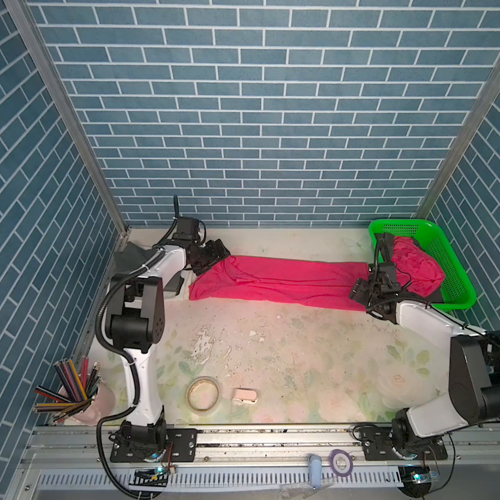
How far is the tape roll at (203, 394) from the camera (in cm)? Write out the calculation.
Opposite edges: (192, 382), (214, 405)
Real size ≈ 8.5 cm
Size in pixels = sqrt((214 - 192)^2 + (405 - 382)^2) = 32 px
Focal length ≈ 310 px
Depth = focal length * real size / size in pixels = 310 * 8.5 / 32 = 82.3 cm
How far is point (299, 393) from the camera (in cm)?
83.6
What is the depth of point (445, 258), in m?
1.059
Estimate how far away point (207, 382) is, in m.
0.846
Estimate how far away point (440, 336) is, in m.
0.540
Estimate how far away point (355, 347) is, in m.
0.924
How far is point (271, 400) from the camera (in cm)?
82.3
